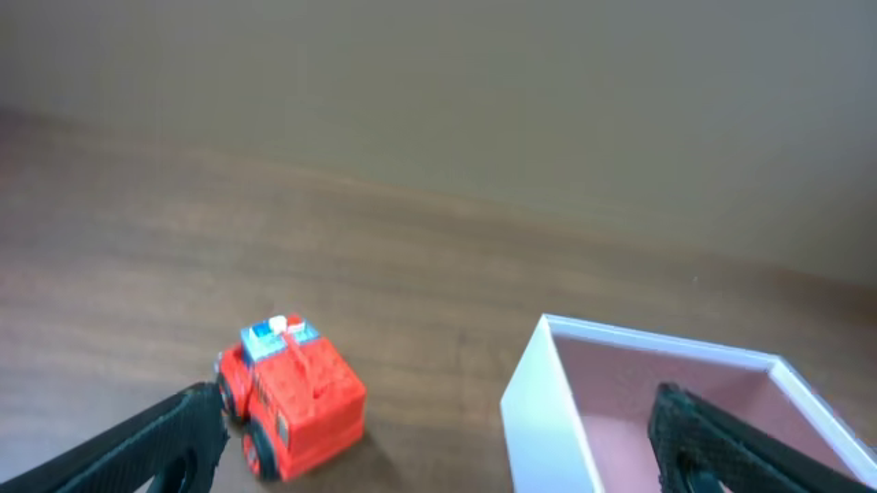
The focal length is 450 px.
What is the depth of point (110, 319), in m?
0.319
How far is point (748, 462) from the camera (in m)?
0.065
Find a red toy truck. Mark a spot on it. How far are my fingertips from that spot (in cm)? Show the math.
Where the fingertips would meet: pixel (434, 405), depth: about 9.5 cm
Red toy truck: pixel (291, 388), depth: about 21.7 cm
Ahead = object depth - fingertip depth = 21.7 - 9.5 = 12.2 cm
Right of the fingertips: about -7.1 cm
Down from the fingertips: about 3.5 cm
Distance = sqrt(ahead^2 + right^2 + down^2) = sqrt(12.2^2 + (-7.1)^2 + 3.5^2) = 14.5 cm
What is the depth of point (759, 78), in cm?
55.4
